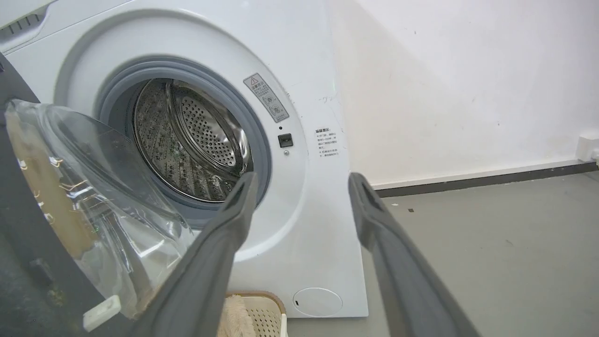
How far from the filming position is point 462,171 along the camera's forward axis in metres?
0.852

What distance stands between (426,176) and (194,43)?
872 millimetres

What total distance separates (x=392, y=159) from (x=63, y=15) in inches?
36.27

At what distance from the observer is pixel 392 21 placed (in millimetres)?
675

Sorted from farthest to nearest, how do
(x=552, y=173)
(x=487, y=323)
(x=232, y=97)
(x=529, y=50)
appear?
(x=552, y=173) > (x=529, y=50) > (x=487, y=323) > (x=232, y=97)

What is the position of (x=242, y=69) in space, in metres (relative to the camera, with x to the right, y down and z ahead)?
(-0.083, -0.147, 0.338)

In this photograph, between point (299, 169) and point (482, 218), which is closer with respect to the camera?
point (299, 169)

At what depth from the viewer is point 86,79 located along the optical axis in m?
0.379

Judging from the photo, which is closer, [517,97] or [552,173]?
[517,97]

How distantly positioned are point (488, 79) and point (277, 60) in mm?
764

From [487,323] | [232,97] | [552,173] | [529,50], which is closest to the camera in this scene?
[232,97]

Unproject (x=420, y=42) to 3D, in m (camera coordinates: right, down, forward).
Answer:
(0.375, -0.387, 0.690)

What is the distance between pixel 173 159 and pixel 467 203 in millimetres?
1034

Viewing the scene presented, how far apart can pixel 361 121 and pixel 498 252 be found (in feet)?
1.846

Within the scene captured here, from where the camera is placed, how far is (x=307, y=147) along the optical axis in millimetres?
359

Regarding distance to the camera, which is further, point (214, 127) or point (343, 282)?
point (214, 127)

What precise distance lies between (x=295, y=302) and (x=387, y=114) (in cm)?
64.9

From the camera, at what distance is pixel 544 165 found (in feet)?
2.647

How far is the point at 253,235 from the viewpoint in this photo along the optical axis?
47.5 centimetres

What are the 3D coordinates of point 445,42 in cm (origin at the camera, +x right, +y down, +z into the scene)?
(44.8, -38.4, 68.1)

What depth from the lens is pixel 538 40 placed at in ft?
2.101

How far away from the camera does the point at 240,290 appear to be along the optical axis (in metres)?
0.531

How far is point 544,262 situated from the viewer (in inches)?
22.30
